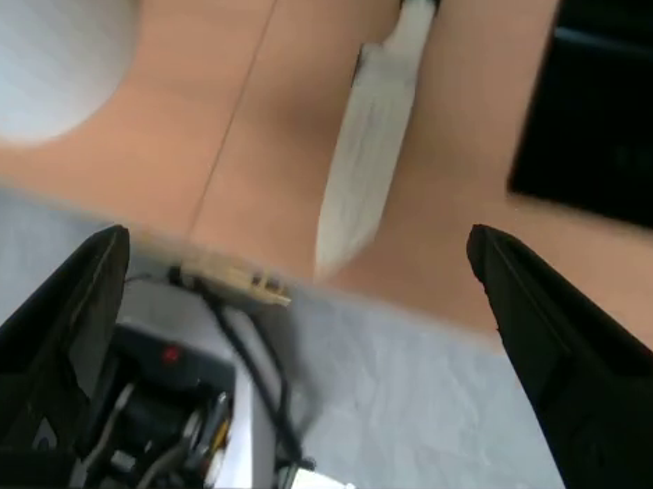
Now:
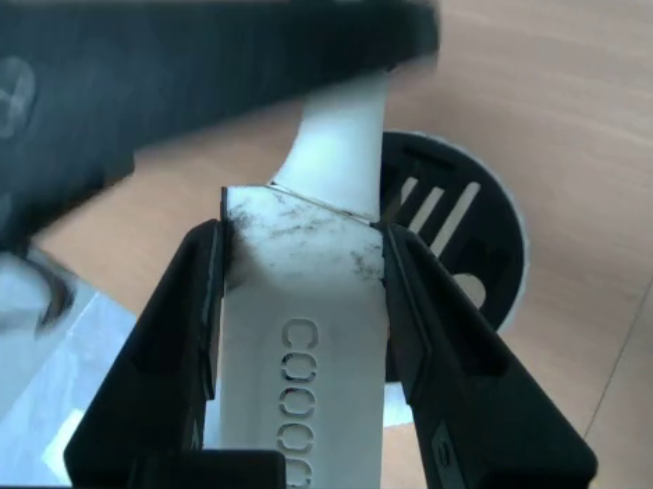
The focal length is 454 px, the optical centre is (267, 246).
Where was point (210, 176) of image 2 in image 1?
out of view
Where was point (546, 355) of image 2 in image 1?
[185, 30]
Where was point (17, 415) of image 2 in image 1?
out of view
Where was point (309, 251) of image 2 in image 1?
out of view
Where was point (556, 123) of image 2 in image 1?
out of view
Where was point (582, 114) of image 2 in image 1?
out of view
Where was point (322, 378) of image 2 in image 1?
out of view
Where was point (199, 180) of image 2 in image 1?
out of view
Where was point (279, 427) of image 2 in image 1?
out of view
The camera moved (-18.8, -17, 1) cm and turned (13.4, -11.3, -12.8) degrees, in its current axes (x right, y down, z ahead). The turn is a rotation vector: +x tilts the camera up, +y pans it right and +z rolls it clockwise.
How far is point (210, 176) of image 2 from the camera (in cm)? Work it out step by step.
Same point in image 1: out of view, so can't triangulate
Depth ≈ 53.5 cm
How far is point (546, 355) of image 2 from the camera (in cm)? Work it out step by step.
Same point in image 1: (185, 30)
Lens distortion: small
With the camera's turn undone = (185, 30) rotated by (-13.4, 11.3, 12.8) degrees = (312, 148)
Shift in x = 312 − 546 = -234 px
Pixels from centre = 312 − 267 = 45 px
Depth = (focal length × move right − pixels from centre × move ahead) ÷ shift = (454 × (-18.8) − 45 × 1) ÷ (-234) = (-8535.2 − 45) ÷ (-234) = -8580.2 ÷ (-234) = 36.7 cm
